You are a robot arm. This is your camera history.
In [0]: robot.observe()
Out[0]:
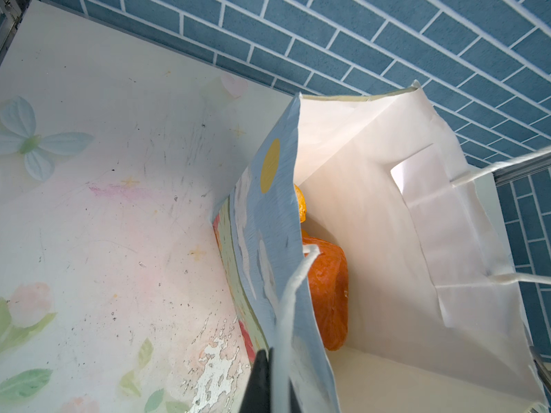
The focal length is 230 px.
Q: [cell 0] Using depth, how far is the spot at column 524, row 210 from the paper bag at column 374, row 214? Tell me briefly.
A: Roughly 0.790 m in a straight line.
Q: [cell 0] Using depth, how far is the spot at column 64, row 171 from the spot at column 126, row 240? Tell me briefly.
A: I get 0.121 m.
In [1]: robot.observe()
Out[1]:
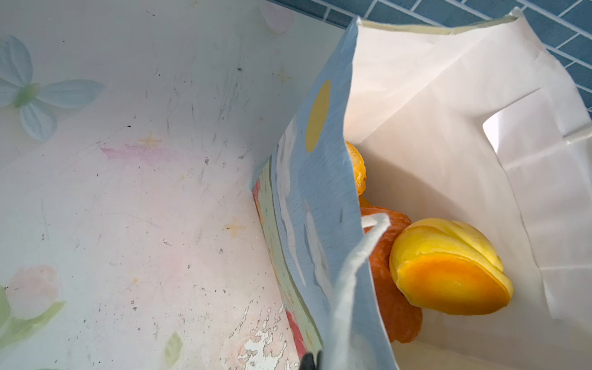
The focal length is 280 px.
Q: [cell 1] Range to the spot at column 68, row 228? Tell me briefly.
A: I'd say 0.308 m.
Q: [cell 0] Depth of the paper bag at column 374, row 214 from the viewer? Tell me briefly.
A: I'd estimate 0.229 m.
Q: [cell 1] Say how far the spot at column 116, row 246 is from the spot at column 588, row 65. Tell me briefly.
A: Looks like 0.820 m.
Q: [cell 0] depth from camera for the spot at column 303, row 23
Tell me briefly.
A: Estimated at 0.414 m.
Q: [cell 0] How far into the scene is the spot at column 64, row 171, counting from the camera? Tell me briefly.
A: Approximately 0.313 m.
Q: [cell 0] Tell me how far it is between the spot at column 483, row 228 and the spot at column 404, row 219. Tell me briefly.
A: Roughly 0.052 m.
